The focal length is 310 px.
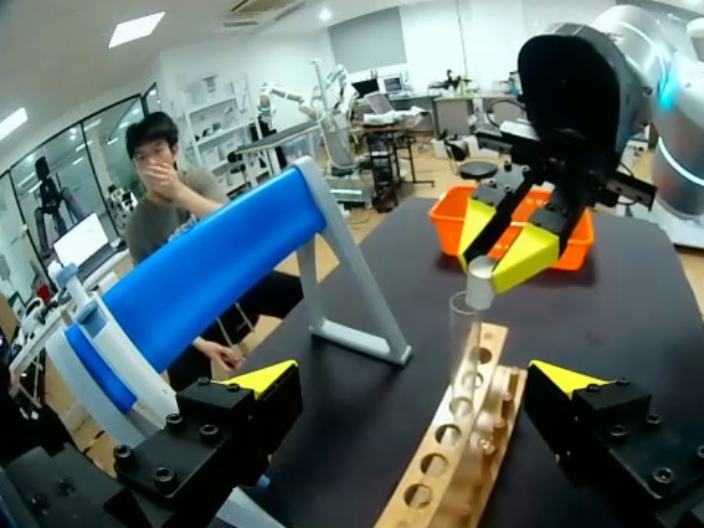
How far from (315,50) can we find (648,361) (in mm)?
6630

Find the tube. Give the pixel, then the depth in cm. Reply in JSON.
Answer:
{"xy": [466, 325], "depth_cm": 17.3}

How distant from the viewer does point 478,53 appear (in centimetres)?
379.6

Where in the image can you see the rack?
[454, 472]

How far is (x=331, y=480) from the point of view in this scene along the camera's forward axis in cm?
28.4

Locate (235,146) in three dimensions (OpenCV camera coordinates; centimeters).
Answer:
(-189.2, -179.2, 444.1)

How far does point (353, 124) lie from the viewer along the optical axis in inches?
107.89

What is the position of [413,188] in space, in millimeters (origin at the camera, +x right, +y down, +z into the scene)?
(588, -728, 2927)

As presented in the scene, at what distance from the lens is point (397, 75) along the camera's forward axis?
4924 mm

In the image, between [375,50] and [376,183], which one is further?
[375,50]

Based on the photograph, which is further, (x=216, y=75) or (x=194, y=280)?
(x=216, y=75)

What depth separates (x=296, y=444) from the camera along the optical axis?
0.330m

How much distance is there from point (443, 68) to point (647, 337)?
5.497m

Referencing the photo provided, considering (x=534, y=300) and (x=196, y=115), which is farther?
(x=196, y=115)

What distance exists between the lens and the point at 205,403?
0.233 feet

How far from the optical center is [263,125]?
4.633 meters

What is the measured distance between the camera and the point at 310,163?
0.999ft

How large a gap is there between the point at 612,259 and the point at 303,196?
0.541 metres

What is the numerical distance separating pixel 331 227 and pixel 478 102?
4.140 metres
